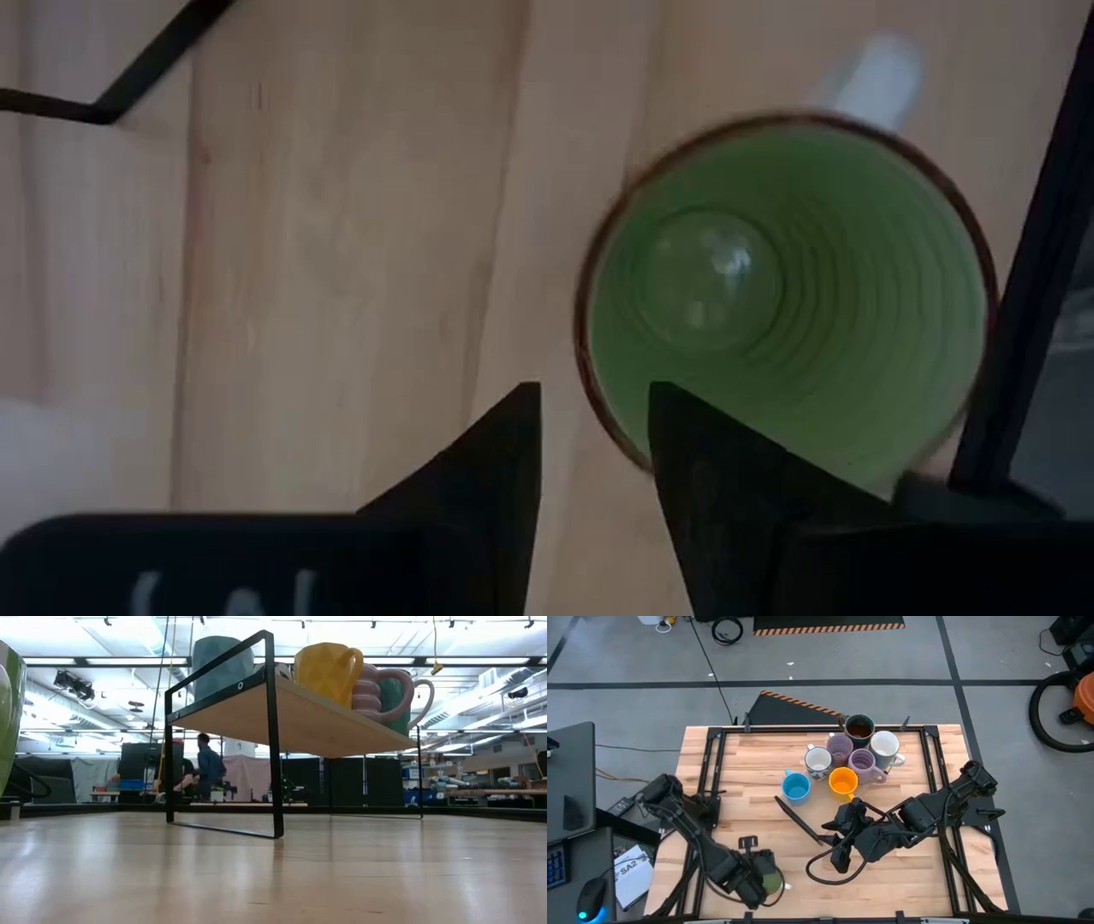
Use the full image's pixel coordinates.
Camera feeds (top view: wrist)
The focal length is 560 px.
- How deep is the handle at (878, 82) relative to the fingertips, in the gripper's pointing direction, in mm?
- Still 129 millimetres.
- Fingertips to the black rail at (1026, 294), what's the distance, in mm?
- The black rail at (1026, 294) is 209 millimetres away.
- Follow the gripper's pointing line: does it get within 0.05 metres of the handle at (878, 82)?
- no
